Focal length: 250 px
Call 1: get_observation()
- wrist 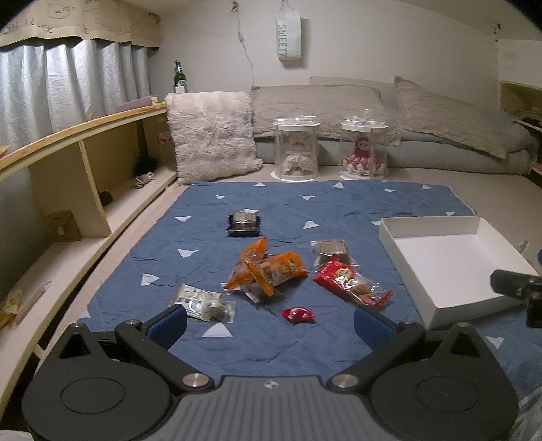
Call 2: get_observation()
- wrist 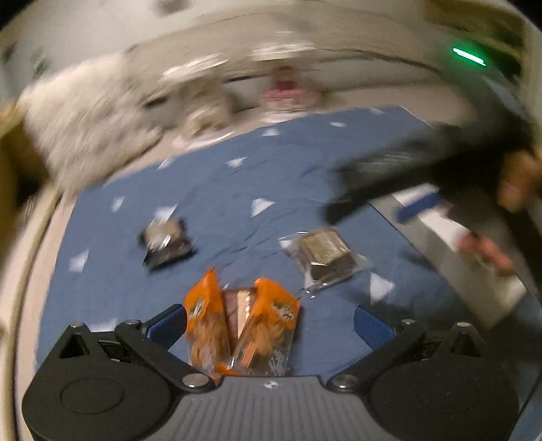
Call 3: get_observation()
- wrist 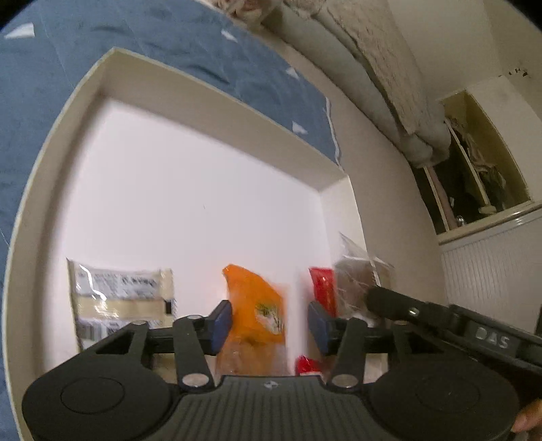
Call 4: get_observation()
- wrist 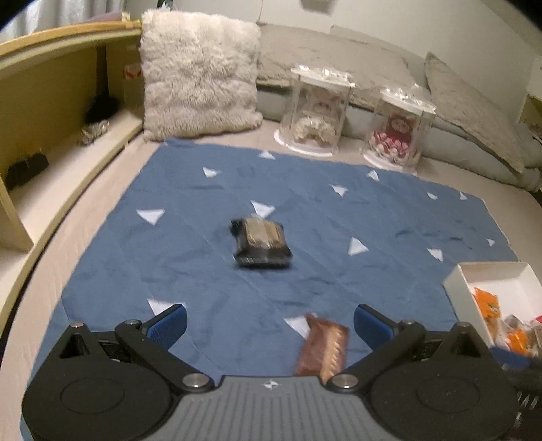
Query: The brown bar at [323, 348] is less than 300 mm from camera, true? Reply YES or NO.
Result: YES
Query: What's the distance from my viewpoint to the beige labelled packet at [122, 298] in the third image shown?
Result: The beige labelled packet at [122, 298] in the third image shown sits about 129 mm away.
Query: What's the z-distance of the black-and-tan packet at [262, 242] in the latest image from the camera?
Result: 322 mm.
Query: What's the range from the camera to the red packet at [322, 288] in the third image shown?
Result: It's roughly 268 mm from the lens.
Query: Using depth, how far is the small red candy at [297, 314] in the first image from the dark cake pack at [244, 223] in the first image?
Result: Close to 277 mm.
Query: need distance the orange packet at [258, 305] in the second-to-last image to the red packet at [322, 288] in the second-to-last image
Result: ~139 mm
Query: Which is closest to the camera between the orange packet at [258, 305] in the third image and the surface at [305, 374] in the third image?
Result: The orange packet at [258, 305] in the third image is closer to the camera.
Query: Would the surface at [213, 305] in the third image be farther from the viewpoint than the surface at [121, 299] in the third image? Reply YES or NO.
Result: YES
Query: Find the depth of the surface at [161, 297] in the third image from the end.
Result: That's 294 mm.
